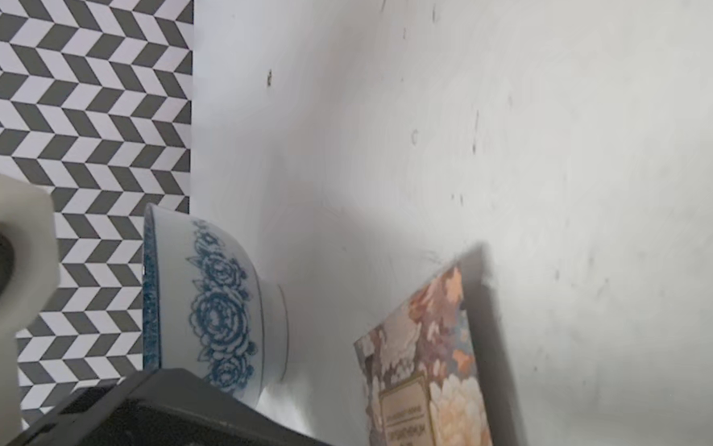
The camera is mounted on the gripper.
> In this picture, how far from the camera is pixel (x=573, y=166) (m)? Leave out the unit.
0.090
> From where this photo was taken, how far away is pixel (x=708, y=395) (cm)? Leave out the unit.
6.9
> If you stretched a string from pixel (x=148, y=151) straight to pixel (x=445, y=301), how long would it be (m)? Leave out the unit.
0.556
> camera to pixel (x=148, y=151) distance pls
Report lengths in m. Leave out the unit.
0.612
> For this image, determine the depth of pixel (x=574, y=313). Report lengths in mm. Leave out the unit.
90
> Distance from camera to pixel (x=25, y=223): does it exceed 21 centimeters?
No.
